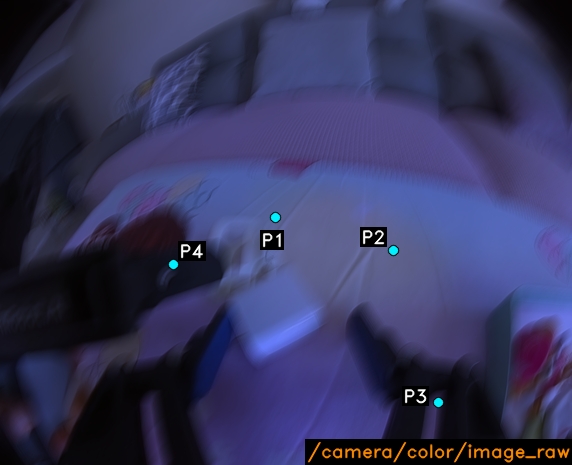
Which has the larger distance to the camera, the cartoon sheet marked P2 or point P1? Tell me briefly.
My answer is point P1.

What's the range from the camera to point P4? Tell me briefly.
About 73 mm from the camera.

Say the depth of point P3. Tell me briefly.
80 mm or so.

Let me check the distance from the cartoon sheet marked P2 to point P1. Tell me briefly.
Approximately 104 mm.

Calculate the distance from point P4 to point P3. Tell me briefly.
Roughly 148 mm in a straight line.

